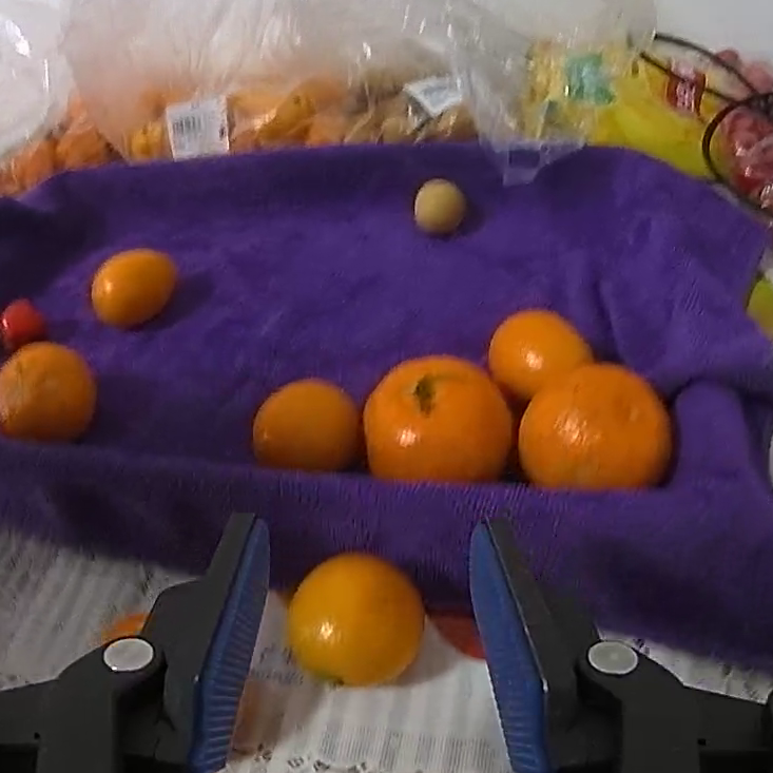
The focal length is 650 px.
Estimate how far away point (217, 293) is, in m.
0.29
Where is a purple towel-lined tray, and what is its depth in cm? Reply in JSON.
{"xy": [304, 258], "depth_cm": 30.4}
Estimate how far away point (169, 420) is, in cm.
23.5
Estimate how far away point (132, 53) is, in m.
0.33
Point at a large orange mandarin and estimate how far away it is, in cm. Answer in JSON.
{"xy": [439, 420], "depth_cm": 17.1}
